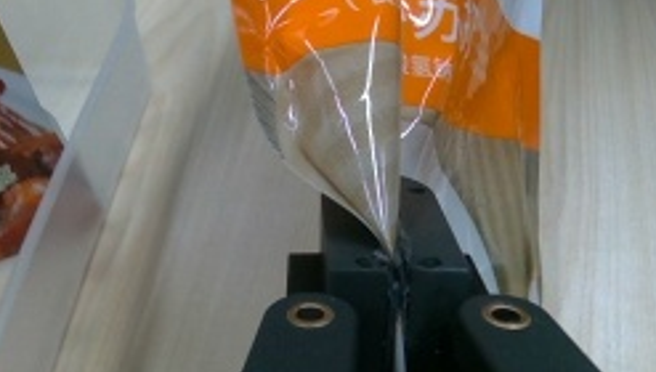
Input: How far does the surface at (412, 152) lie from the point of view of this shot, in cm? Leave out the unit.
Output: 12.0
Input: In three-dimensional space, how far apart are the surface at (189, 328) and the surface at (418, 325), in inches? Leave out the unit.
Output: 5.4
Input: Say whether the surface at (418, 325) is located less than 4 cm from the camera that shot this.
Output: no
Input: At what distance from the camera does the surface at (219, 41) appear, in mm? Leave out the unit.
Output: 288
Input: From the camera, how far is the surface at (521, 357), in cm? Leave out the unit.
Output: 6.5
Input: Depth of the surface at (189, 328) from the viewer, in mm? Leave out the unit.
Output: 201
